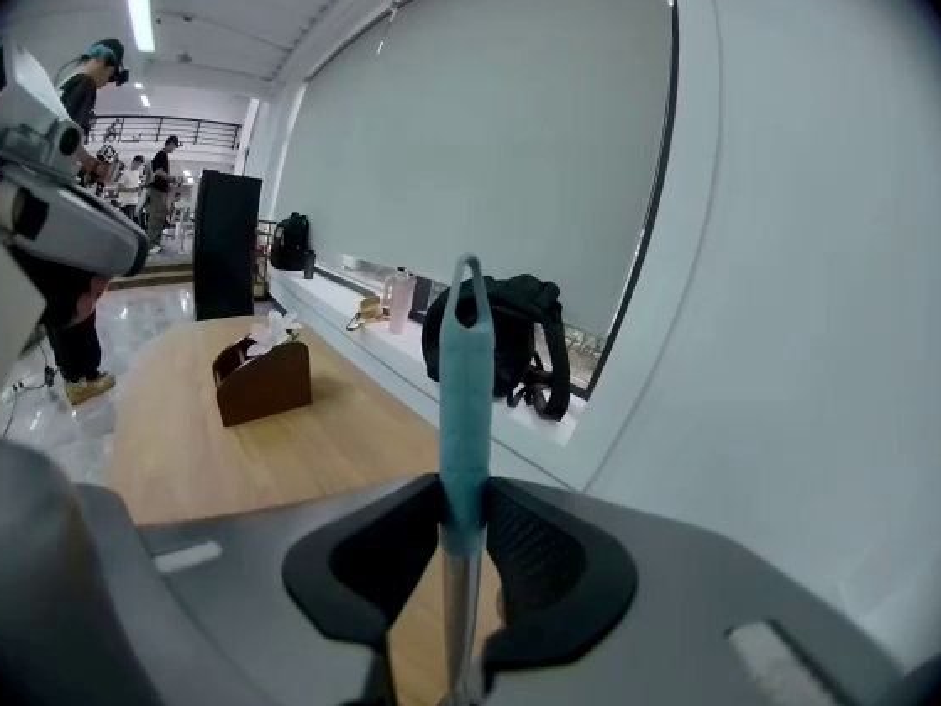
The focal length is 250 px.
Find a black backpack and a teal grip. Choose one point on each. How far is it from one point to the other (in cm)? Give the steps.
Black backpack: at (521, 301), depth ≈ 58.1 cm
Teal grip: at (466, 360), depth ≈ 9.0 cm
Gap across the image ≈ 18.5 cm
Depth gap = 58.1 − 9.0 = 49.1 cm
Straight-line distance = √(gap across the image² + depth gap²) = √(18.5² + 49.1²) = 52.5 cm
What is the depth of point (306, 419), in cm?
37.9
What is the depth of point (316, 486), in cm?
27.5
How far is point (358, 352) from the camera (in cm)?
108.9
